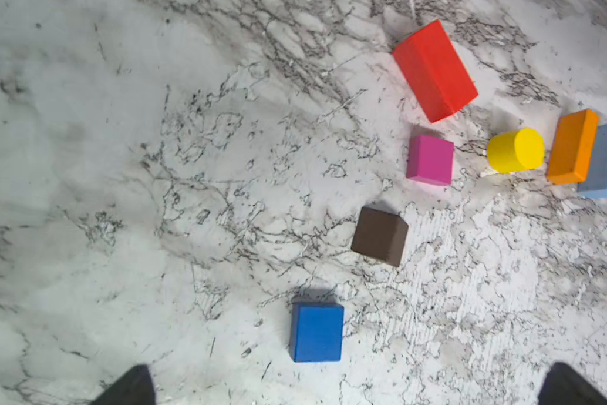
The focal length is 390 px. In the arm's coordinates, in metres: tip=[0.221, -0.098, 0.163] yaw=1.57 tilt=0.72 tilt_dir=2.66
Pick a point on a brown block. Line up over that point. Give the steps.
Brown block: pixel (382, 230)
Going straight down, the gripper lands at: (244, 293)
Offset right in the image ≈ 0.087 m
Offset up in the image ≈ 0.035 m
Image right, in the arm's axes = (cos(yaw), sin(yaw)) = (cos(1.57), sin(1.57)) = (0.001, 1.000)
Image up, in the arm's axes = (-sin(yaw), cos(yaw)) = (-1.000, 0.001)
Move = offset right × image right + offset up × image up = 0.087 × (0.001, 1.000) + 0.035 × (-1.000, 0.001) = (-0.035, 0.087) m
Goal = tip + move = (0.221, -0.098) + (-0.035, 0.087) = (0.186, -0.011) m
Distance to move = √((-0.035)² + 0.087²) = 0.094 m
Lined up already (within 0.02 m)? 0.094 ≥ 0.02, so no
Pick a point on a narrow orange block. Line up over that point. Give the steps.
Narrow orange block: pixel (573, 140)
Going straight down, the gripper lands at: (244, 293)
Offset right in the image ≈ 0.262 m
Offset up in the image ≈ 0.103 m
Image right, in the arm's axes = (cos(yaw), sin(yaw)) = (cos(1.57), sin(1.57)) = (0.001, 1.000)
Image up, in the arm's axes = (-sin(yaw), cos(yaw)) = (-1.000, 0.001)
Move = offset right × image right + offset up × image up = 0.262 × (0.001, 1.000) + 0.103 × (-1.000, 0.001) = (-0.103, 0.262) m
Goal = tip + move = (0.221, -0.098) + (-0.103, 0.262) = (0.118, 0.164) m
Distance to move = √((-0.103)² + 0.262²) = 0.282 m
Lined up already (within 0.02 m)? 0.282 ≥ 0.02, so no
